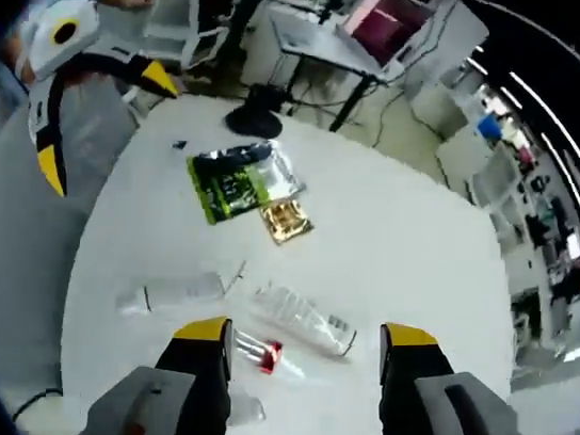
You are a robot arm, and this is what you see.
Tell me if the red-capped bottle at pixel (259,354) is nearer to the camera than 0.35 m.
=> yes
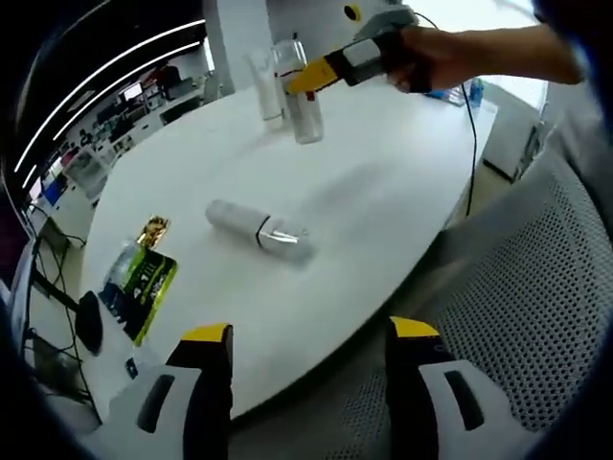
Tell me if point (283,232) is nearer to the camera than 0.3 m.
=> yes
